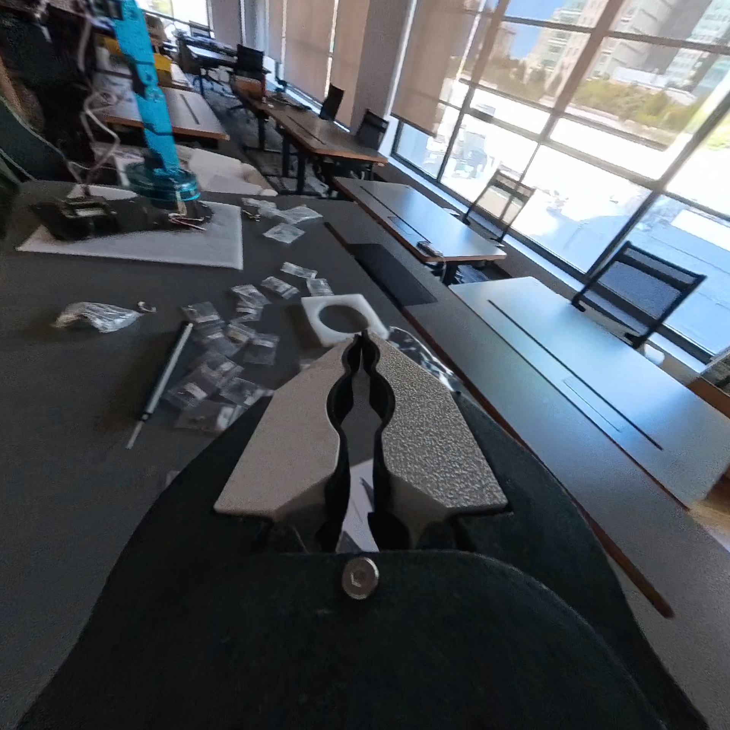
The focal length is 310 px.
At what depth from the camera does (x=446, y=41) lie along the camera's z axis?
365.9 centimetres

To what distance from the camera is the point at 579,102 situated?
281.5 cm

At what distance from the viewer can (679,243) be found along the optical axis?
2.471m

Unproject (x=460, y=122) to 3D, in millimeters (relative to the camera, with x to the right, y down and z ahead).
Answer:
(1195, -3046, 3843)

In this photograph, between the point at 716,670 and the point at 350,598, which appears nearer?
the point at 350,598

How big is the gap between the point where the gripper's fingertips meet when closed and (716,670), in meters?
0.481

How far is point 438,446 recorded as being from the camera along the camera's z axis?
3.09 inches

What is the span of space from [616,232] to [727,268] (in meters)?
0.821

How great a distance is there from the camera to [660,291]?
1780 mm

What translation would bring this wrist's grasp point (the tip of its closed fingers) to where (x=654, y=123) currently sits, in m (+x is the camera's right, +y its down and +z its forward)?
(2.311, -1.909, 2.287)

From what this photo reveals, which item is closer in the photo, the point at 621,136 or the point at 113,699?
the point at 113,699

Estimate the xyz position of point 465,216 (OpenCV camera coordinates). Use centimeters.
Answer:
(89.7, -132.5, 273.3)

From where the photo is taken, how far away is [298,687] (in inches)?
1.56

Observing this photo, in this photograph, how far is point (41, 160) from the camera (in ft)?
4.269

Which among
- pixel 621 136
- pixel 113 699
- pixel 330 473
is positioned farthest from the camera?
pixel 621 136

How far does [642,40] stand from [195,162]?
3.492 m

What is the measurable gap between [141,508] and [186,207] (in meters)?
0.633

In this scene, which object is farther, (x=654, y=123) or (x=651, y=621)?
(x=654, y=123)

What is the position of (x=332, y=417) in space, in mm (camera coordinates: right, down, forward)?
(-10, 16, 93)

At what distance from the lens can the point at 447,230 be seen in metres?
2.155

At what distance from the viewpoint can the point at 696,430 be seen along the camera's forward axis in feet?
4.011

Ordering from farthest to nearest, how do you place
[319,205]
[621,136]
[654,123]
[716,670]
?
[621,136]
[654,123]
[319,205]
[716,670]

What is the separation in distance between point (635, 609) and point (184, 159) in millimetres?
2303

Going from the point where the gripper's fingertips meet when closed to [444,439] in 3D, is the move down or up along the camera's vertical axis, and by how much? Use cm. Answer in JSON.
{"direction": "down", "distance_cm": 3.3}

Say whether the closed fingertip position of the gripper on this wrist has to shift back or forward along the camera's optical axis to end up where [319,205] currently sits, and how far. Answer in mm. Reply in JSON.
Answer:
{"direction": "forward", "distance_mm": 731}

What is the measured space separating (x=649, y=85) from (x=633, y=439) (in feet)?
10.131

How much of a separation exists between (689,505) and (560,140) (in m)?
3.460
